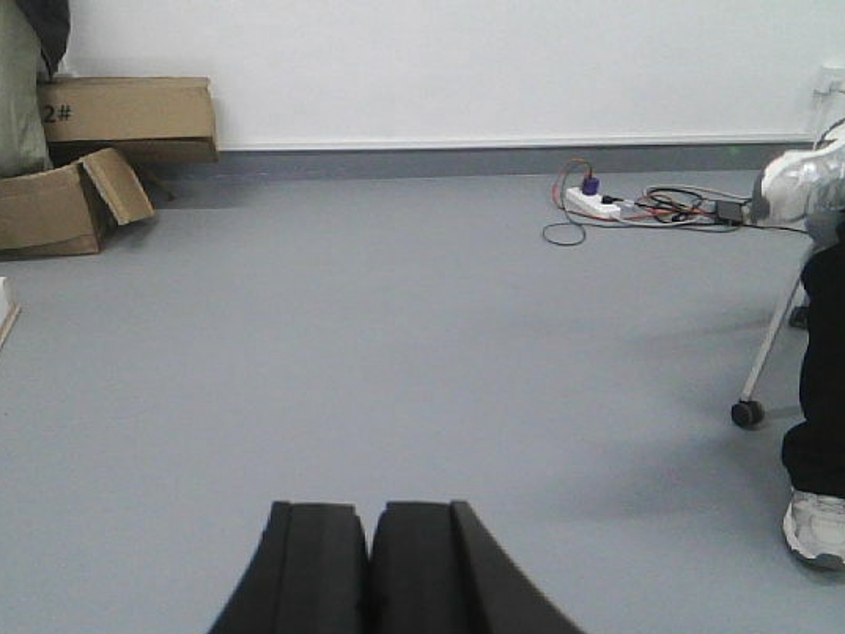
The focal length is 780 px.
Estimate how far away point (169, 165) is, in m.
2.686
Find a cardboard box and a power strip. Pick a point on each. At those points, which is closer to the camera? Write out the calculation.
Cardboard box: pixel (158, 118), depth ≈ 232.2 cm
Power strip: pixel (581, 203), depth ≈ 257.0 cm
Comparison: 232.2 < 257.0
Closer to the camera: cardboard box
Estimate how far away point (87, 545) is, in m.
1.325
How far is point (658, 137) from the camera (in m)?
2.809
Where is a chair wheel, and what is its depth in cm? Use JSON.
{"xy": [745, 412], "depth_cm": 161.0}
